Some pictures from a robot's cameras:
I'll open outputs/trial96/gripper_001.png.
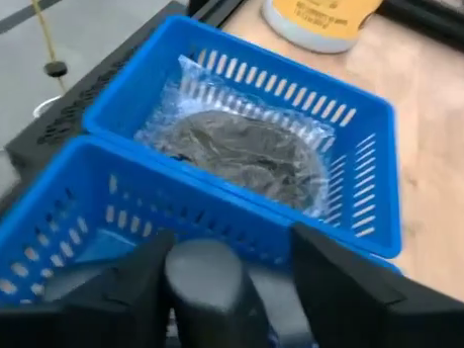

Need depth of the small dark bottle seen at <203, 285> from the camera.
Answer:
7.5 centimeters.
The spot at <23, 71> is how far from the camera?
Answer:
124.5 centimeters.
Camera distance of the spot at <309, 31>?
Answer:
32.3 centimeters.
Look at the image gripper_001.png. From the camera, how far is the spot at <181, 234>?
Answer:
15.3 centimeters.
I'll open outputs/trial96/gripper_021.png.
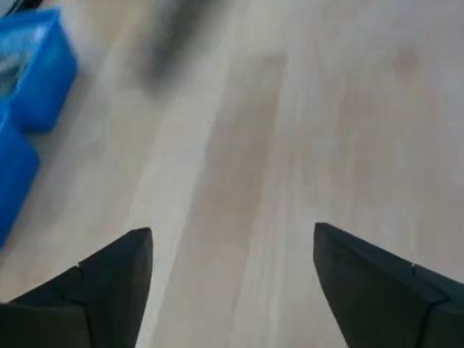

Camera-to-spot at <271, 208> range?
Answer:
21.6 centimeters.
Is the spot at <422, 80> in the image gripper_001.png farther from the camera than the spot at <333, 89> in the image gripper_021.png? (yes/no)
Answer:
Yes.
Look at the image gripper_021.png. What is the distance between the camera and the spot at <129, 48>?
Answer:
32.8 centimeters.
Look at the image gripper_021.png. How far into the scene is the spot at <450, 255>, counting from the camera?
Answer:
18.4 centimeters.
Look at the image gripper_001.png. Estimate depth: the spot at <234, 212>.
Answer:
13.7 centimeters.
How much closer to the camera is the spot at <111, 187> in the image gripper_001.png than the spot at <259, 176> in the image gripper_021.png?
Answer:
8.5 centimeters.
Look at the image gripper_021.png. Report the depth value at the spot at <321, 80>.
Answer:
25.7 centimeters.
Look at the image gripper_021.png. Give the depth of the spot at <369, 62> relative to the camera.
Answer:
25.5 centimeters.
